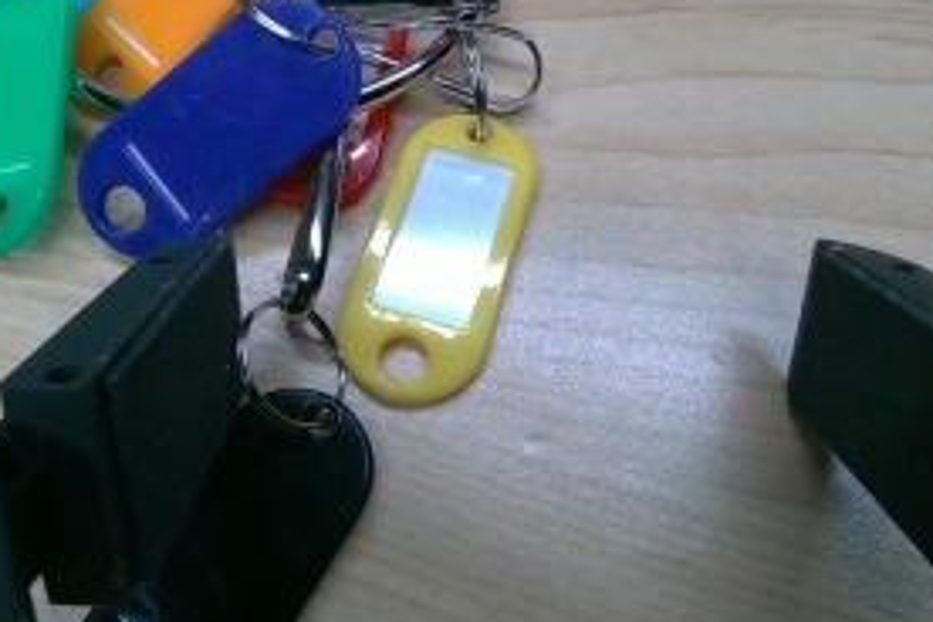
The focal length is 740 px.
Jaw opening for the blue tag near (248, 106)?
about 2.2cm
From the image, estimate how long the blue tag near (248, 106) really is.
about 4.7cm
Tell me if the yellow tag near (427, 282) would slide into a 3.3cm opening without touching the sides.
yes
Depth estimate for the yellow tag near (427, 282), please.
about 10.6cm
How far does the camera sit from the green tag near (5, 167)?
about 10.9cm
